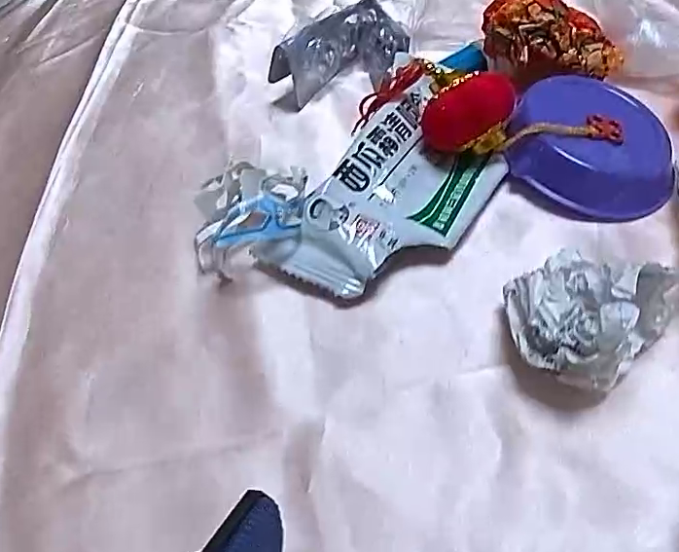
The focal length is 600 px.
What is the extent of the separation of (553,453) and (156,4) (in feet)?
1.249

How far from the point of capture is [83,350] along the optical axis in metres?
0.193

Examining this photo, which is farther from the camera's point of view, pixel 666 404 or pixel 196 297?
pixel 196 297

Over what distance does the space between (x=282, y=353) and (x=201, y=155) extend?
11.2 cm

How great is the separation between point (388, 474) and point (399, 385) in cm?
2.8

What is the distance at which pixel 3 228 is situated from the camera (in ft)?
0.798

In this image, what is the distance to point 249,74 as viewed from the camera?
29.5 centimetres

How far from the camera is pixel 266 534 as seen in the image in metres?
0.108

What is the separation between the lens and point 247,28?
331 millimetres

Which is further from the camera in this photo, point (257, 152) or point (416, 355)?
point (257, 152)

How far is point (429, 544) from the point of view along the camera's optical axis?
0.140 metres

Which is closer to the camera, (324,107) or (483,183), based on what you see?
(483,183)

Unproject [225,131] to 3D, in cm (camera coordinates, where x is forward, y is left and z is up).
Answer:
(26.3, 5.4, 6.4)

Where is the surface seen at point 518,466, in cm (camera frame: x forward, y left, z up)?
(14.9, -4.7, -5.1)

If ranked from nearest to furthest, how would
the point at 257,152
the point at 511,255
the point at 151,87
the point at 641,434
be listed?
the point at 641,434
the point at 511,255
the point at 257,152
the point at 151,87

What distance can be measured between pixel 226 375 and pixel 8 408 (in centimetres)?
8.2

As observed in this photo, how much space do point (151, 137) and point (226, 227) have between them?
0.104 meters

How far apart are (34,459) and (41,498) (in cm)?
1.4

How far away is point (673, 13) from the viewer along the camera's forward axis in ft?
1.052

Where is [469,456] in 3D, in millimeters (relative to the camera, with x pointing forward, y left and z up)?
(154, -34, -49)

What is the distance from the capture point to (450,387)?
0.552ft

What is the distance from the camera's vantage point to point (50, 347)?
195mm

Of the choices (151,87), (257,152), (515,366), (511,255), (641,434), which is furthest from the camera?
(151,87)
